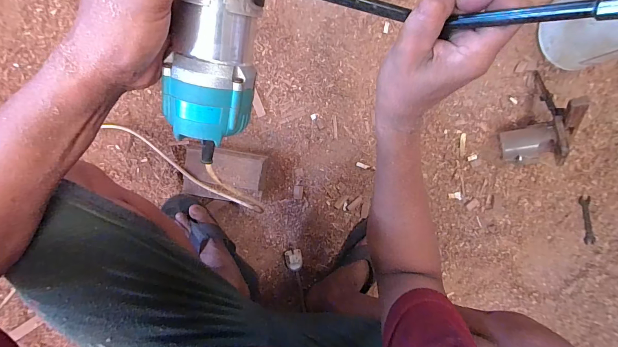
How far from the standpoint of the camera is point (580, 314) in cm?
84.2

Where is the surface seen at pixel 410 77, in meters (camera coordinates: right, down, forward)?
(0.077, -0.074, 0.236)

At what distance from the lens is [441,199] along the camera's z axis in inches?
29.63

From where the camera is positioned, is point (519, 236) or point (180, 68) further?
point (519, 236)

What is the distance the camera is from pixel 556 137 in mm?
664

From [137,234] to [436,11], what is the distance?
0.346 metres

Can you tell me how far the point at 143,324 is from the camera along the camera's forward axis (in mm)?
354

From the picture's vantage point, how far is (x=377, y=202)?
1.168 feet

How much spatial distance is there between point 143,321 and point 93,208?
0.146 m

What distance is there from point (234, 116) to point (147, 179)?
1.694ft

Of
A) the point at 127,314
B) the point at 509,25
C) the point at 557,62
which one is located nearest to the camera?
the point at 509,25

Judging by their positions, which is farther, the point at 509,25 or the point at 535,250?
the point at 535,250

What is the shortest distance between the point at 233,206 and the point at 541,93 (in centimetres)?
78.2

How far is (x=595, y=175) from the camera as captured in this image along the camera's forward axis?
81.0 cm

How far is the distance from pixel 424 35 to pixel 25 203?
12.13 inches

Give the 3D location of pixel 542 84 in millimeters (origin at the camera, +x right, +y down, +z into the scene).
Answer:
(567, -217, 746)

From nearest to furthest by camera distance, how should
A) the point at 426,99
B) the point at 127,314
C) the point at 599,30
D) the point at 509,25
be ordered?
the point at 509,25 → the point at 426,99 → the point at 127,314 → the point at 599,30

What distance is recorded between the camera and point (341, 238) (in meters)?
0.724

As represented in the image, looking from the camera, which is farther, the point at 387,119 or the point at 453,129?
the point at 453,129

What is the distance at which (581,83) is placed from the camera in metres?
0.789

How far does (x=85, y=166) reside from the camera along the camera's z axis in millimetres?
332

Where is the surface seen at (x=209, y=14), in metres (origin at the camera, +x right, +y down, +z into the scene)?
(-0.072, -0.115, 0.222)

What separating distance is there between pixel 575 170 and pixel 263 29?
0.866 meters
